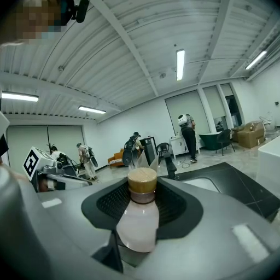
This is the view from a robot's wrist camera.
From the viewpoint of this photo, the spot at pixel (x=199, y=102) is 2.9 metres away.
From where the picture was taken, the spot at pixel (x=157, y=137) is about 3.5 metres away.
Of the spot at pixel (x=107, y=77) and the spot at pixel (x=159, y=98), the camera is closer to the spot at pixel (x=107, y=77).
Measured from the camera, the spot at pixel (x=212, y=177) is 0.3 metres away.
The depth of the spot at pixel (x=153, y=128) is 3.6 metres.
